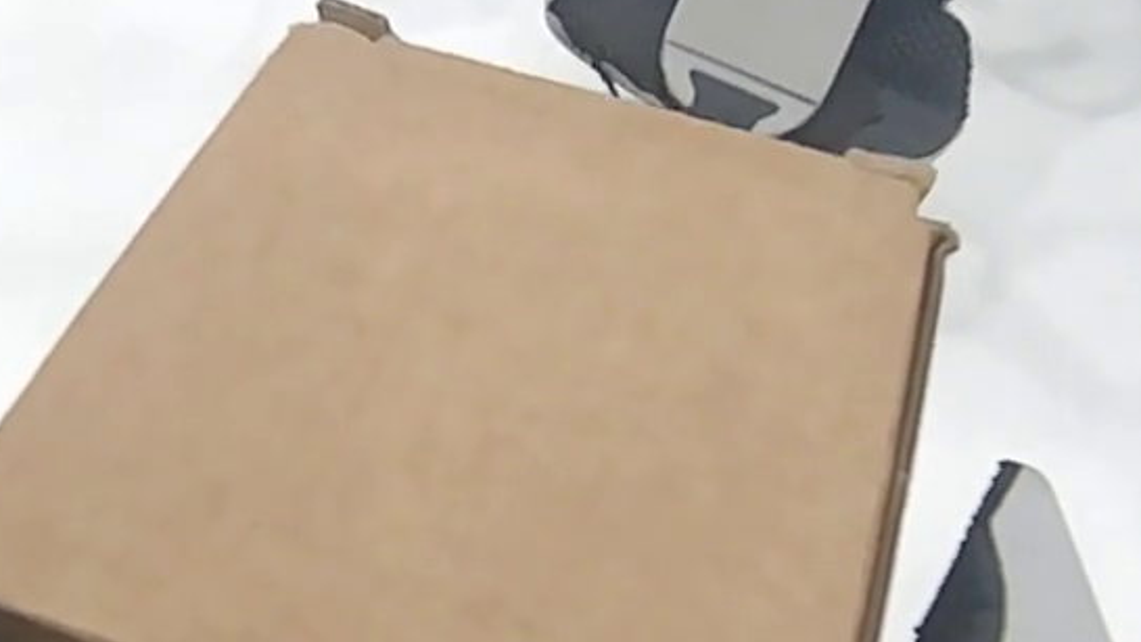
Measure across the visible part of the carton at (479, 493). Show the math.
Real span ≈ 8.4 cm
Edges: (35, 373), (885, 603)
Span in pixels = √((885 − 35)² + (603 − 373)²) = 881 px
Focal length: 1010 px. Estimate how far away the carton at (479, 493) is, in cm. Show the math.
Distance = focal length × real span / span in pixels = 1010 × 8.4 / 881 = 9.6 cm
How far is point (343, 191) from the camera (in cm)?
11.4
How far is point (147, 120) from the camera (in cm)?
22.8
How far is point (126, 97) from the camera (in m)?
0.23
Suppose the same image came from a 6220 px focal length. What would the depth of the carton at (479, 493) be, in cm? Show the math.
Distance = focal length × real span / span in pixels = 6220 × 8.4 / 881 = 59.3 cm
